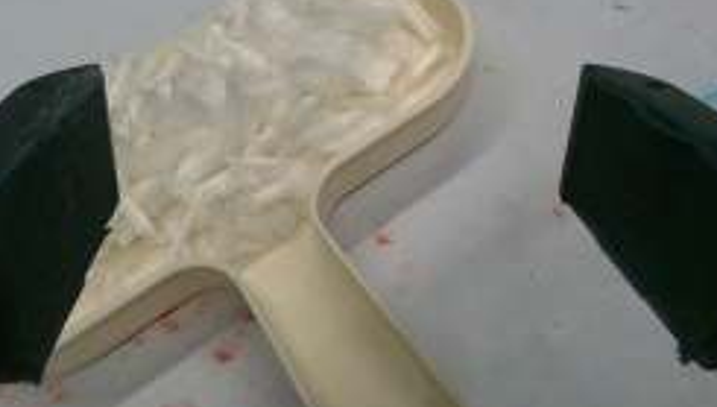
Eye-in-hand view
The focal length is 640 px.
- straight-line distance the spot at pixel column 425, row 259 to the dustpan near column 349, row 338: 28 mm
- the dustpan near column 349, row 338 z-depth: 161 mm
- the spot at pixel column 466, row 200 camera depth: 175 mm
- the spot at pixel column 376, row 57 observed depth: 187 mm
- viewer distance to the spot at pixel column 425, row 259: 169 mm
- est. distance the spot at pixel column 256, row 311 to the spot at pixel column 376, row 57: 82 mm
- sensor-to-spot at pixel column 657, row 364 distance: 147 mm
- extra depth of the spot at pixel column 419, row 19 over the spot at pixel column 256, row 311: 44 mm
